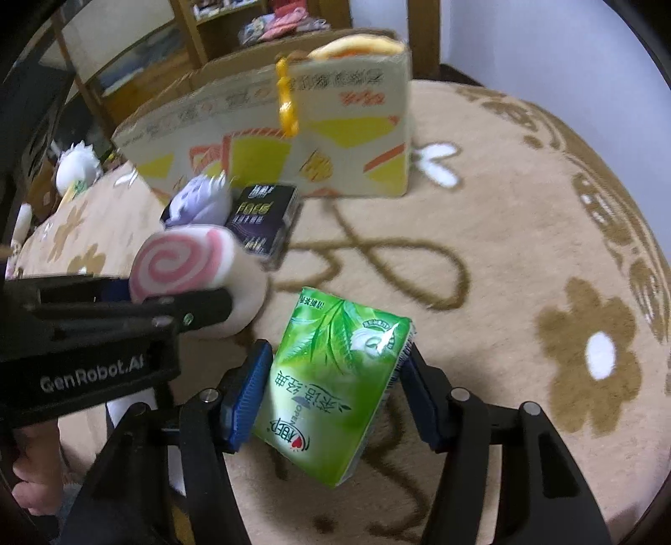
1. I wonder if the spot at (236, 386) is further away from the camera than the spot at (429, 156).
Nope.
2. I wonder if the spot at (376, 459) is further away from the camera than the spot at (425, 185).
Nope.
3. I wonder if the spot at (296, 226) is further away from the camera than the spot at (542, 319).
Yep.
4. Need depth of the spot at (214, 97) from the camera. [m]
0.120 m.
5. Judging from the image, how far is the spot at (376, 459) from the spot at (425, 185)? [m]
0.194 m.
